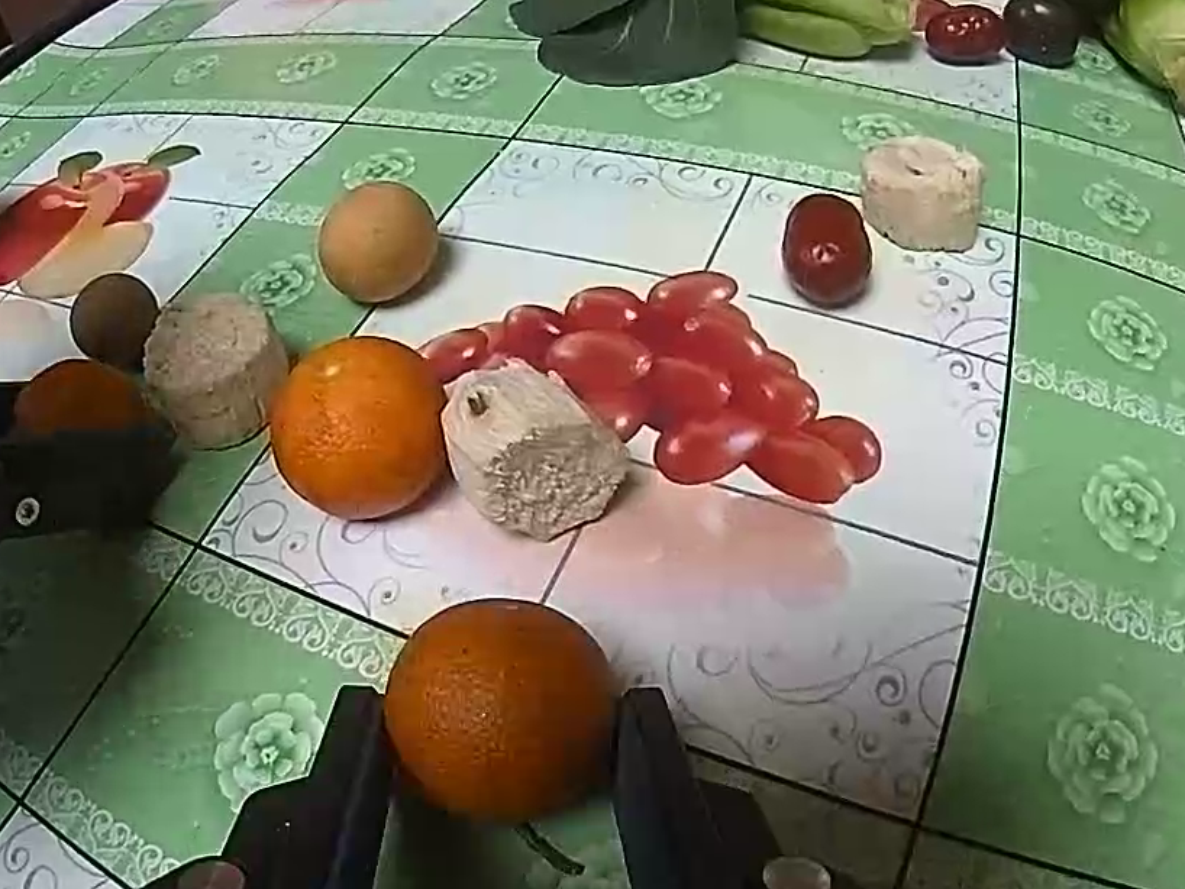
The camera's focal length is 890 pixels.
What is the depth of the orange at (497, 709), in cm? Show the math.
Real span ≈ 2.9 cm
Edge pixels: (384, 697), (611, 722)
Span in pixels = sqrt((611 - 384)^2 + (722 - 697)^2) = 228 px
Distance = focal length * real span / span in pixels = 890 * 2.9 / 228 = 11.3 cm
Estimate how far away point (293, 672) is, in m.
0.14
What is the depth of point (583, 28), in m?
0.26
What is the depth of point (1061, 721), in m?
0.11
